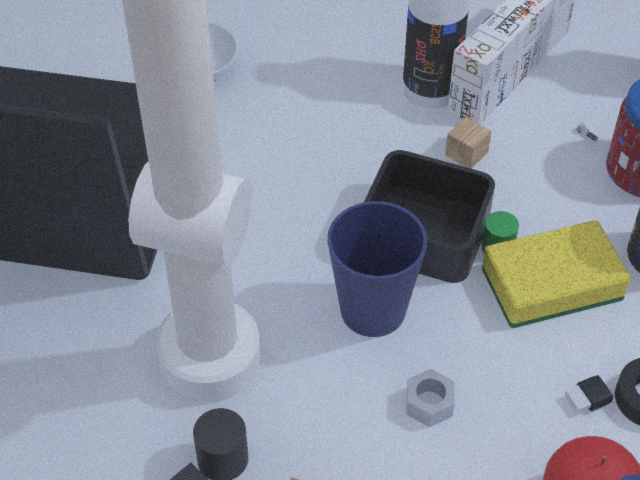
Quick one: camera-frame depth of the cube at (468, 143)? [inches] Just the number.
46.1

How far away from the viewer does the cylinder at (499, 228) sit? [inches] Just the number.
43.3

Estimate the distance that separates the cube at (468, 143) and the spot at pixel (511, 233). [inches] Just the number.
4.7

